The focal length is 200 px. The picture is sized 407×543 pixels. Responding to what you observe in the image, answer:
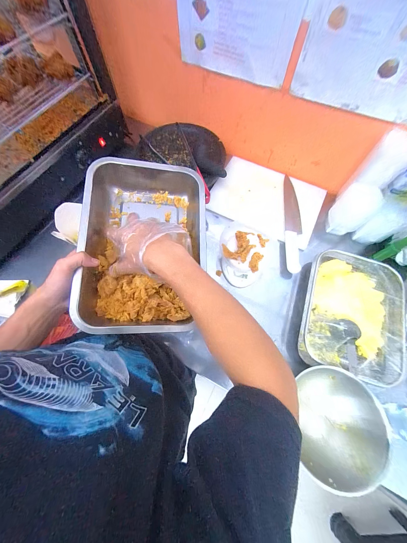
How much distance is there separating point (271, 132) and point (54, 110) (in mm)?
676

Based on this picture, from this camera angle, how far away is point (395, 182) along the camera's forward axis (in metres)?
0.51

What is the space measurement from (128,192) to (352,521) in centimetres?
182.1

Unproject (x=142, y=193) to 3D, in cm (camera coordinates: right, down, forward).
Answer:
(-13.2, -16.8, 42.4)

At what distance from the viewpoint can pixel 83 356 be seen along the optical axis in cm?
25.0

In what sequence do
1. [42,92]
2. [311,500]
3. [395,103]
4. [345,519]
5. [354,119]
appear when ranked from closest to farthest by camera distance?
[395,103]
[354,119]
[42,92]
[345,519]
[311,500]

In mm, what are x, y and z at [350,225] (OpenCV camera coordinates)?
(429, -136, 575)

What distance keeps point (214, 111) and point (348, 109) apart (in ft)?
1.33

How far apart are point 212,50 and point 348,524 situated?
6.851 ft

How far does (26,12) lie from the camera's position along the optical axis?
1.727 ft

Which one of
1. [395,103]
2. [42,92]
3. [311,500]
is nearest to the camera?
[395,103]

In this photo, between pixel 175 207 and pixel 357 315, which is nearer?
pixel 175 207

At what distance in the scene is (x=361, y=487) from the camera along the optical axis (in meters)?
0.34

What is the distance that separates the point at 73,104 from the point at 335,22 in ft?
2.36

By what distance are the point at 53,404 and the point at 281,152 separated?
82.7cm

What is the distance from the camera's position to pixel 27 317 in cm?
30.5

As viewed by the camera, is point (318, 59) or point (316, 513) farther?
point (316, 513)

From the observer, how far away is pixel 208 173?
0.69m

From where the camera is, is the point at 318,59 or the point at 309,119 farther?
the point at 309,119

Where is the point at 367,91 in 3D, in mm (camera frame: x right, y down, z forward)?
(384, -422, 460)

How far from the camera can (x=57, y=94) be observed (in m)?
0.59

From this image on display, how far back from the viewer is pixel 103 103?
0.64 metres

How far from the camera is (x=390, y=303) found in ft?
1.60
